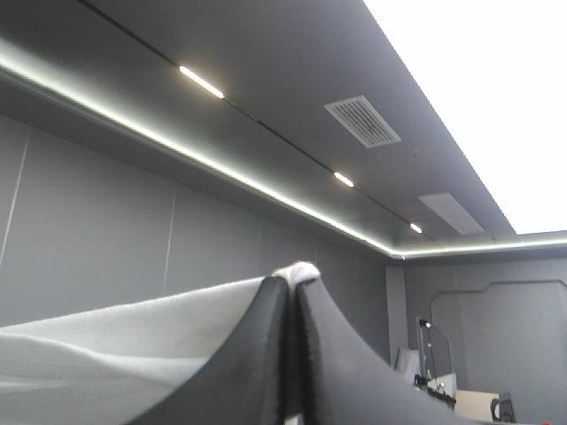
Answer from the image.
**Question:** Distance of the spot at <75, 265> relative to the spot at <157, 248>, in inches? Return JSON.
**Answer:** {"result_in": 18.8}

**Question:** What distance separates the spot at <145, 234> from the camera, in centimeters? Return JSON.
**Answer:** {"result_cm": 238.8}

